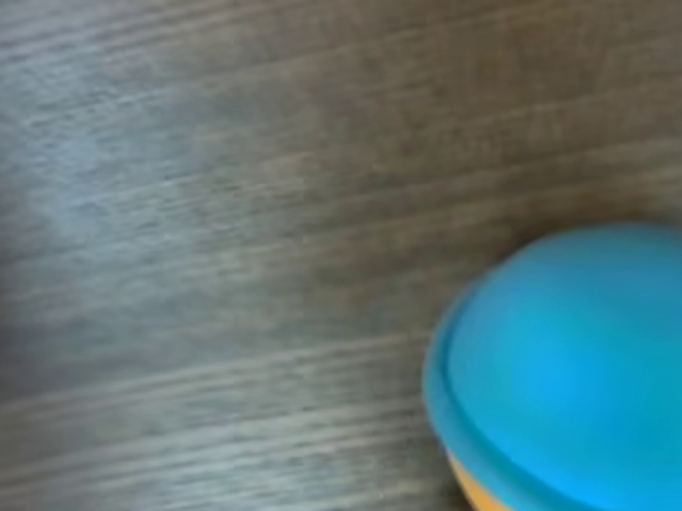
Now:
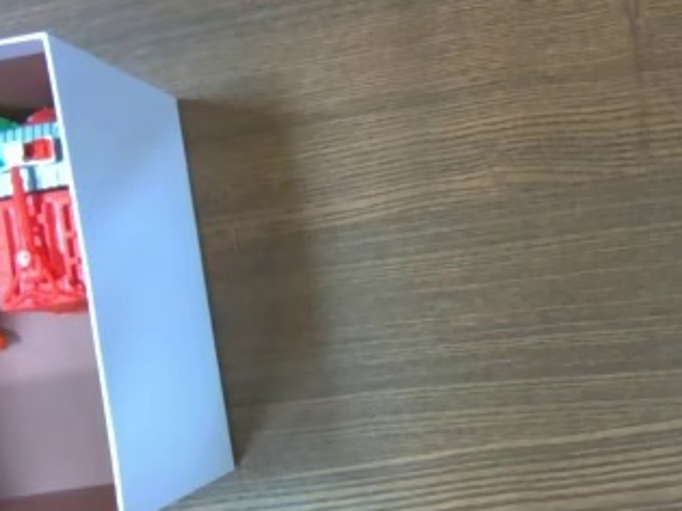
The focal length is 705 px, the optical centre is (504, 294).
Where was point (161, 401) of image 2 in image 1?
out of view
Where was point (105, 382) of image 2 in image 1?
out of view
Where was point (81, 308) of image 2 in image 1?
out of view
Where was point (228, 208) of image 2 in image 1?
out of view
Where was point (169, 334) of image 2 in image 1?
out of view
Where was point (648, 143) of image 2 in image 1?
out of view
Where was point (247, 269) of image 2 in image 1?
out of view
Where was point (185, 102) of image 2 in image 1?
out of view
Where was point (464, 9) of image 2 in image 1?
out of view
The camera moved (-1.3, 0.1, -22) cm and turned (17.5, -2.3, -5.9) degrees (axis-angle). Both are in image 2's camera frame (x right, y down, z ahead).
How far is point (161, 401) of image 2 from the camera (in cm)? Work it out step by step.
In image 1: out of view, so can't triangulate
Estimated depth ≈ 28.9 cm
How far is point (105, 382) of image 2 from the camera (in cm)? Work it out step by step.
In image 1: out of view, so can't triangulate
Estimated depth ≈ 25.6 cm
